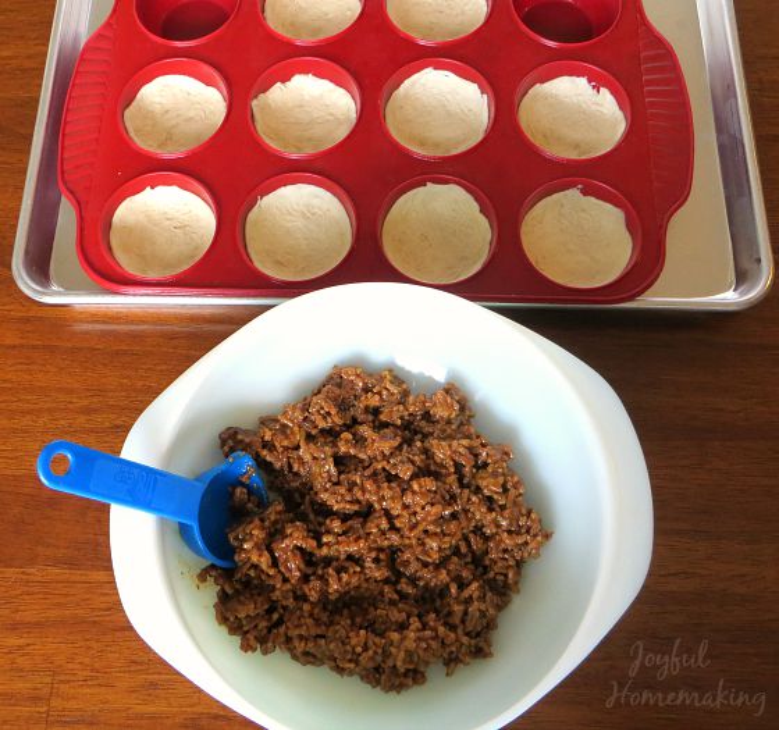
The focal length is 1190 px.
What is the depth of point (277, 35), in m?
0.82
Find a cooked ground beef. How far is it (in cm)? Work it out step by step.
Pixel: (376, 531)
Edges: (248, 651), (476, 434)
Apparent size = √((476 − 248)² + (651 − 434)²) = 315 px
True size ≈ 16.6 cm
Distance = focal length × true size ÷ apparent size = 1190 × 16.6 ÷ 315 = 62.7 cm
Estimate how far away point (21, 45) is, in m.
0.86
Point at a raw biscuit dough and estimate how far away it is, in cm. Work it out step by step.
Pixel: (437, 234)
Edges: (383, 230), (491, 238)
Apparent size = √((491 − 383)² + (238 − 230)²) = 108 px
True size ≈ 7.1 cm
Distance = focal length × true size ÷ apparent size = 1190 × 7.1 ÷ 108 = 78.2 cm
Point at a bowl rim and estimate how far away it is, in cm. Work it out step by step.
Pixel: (153, 534)
Edges: (111, 517), (650, 501)
Apparent size = √((650 − 111)² + (517 − 501)²) = 539 px
True size ≈ 26.1 cm
Distance = focal length × true size ÷ apparent size = 1190 × 26.1 ÷ 539 = 57.6 cm
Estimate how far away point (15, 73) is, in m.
0.85
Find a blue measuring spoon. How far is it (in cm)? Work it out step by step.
Pixel: (157, 491)
Edges: (38, 460), (266, 502)
Apparent size = √((266 − 38)² + (502 − 460)²) = 232 px
True size ≈ 11.3 cm
Distance = focal length × true size ÷ apparent size = 1190 × 11.3 ÷ 232 = 58.0 cm
